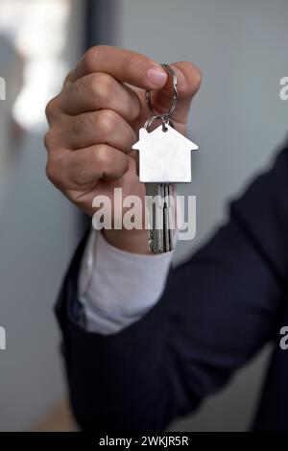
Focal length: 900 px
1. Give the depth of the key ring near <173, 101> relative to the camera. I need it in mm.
About 513 mm from the camera.
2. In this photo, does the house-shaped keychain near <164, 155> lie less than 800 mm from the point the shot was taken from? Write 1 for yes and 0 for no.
1
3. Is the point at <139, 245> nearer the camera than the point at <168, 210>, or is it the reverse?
The point at <168, 210> is in front.
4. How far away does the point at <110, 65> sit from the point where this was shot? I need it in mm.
Depth: 529 mm.
